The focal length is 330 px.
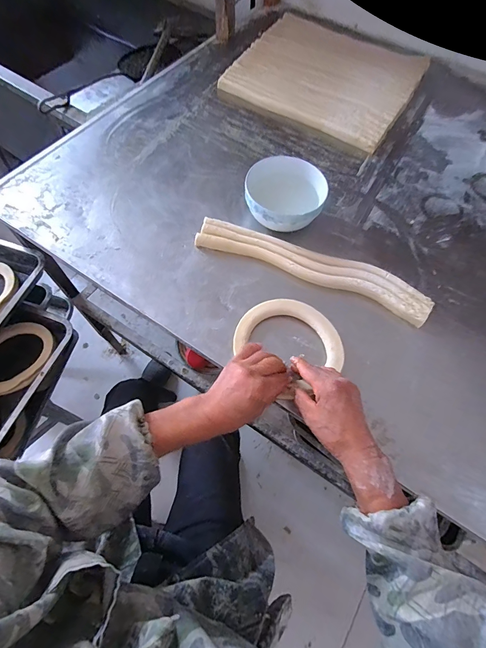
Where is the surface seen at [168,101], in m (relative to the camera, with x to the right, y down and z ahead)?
(-0.195, -0.582, 0.866)

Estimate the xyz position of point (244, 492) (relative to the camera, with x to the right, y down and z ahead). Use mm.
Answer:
(7, 603, 1173)

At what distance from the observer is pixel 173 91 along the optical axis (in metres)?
0.891

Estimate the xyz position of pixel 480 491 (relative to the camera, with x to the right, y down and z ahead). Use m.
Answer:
(0.320, 0.226, 0.446)

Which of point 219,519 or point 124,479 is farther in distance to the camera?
point 219,519

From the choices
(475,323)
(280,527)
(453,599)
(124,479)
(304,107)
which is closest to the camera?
(453,599)

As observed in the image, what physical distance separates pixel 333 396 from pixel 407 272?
34.7 cm

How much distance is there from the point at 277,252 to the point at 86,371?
3.702 feet

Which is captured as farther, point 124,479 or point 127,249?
point 127,249

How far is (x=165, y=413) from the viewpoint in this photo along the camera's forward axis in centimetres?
42.4

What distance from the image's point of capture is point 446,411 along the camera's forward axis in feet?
1.630

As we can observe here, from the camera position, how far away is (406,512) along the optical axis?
13.06 inches

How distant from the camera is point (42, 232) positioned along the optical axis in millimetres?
636

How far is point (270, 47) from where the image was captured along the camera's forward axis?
37.36 inches

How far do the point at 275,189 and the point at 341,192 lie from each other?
0.184 m

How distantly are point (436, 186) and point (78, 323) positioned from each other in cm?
145.5

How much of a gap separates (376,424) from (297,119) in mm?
738

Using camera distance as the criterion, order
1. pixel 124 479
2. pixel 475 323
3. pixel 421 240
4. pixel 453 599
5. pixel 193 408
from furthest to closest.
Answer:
pixel 421 240 > pixel 475 323 > pixel 193 408 > pixel 124 479 > pixel 453 599

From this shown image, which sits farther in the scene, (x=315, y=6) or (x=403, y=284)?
(x=315, y=6)

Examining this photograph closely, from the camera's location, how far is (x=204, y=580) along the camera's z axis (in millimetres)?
494

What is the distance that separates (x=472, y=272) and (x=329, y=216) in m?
0.285

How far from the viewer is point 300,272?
0.590 m

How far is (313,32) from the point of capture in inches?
39.96
